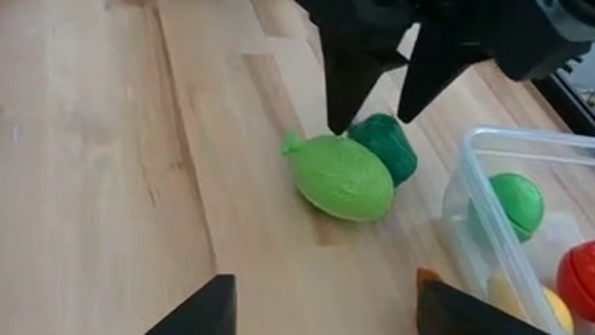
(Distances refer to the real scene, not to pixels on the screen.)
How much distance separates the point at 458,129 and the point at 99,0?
33.5cm

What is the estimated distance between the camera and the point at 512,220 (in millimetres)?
345

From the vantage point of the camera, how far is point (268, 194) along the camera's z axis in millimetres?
351

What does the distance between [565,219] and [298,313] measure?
0.26 meters

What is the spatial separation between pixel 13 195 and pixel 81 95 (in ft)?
0.33

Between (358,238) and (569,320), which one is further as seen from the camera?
(358,238)

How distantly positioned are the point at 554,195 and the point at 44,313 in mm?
403

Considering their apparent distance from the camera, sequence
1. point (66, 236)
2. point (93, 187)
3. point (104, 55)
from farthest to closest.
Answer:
point (104, 55), point (93, 187), point (66, 236)

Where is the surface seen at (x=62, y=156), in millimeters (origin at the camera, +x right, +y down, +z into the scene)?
(-151, -7, 322)

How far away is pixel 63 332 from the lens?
247 millimetres

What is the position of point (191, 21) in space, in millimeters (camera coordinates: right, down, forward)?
(-95, -130, 467)

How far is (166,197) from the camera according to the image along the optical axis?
324 mm

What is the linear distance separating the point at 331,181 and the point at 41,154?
0.18 m

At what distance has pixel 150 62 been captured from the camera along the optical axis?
0.41 m

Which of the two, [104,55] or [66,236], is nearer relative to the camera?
[66,236]

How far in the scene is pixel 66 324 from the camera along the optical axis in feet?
0.82

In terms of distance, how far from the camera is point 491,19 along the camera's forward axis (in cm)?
28.5

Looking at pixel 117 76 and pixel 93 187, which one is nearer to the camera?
pixel 93 187

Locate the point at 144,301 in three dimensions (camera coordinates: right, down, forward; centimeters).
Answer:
(-8.4, 7.3, 27.1)

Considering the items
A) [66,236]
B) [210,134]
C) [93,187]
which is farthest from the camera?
[210,134]

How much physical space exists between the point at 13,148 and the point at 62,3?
0.560 feet

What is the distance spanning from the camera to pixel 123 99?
0.37 meters

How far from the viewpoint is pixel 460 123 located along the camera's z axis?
47.9 centimetres
